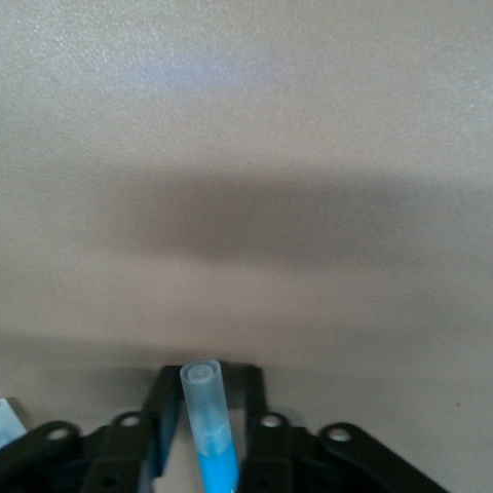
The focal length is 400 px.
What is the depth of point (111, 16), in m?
0.120
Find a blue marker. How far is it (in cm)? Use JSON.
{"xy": [201, 377], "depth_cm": 14.8}
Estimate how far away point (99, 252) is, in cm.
14.1
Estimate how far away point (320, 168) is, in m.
0.137
